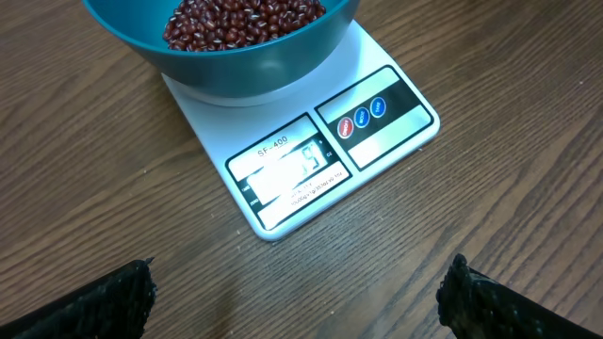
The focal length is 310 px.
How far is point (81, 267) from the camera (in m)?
0.206
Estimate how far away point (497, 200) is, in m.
0.208
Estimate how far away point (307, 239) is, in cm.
20.5
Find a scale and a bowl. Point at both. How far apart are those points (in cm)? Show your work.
Scale: at (302, 140), depth: about 21.0 cm
Bowl: at (250, 71), depth: about 14.9 cm
Gap across the image: about 3.8 cm
Depth gap = 21.0 - 14.9 = 6.1 cm
Total distance = sqrt(gap across the image^2 + depth gap^2) = sqrt(3.8^2 + 6.1^2) = 7.2 cm
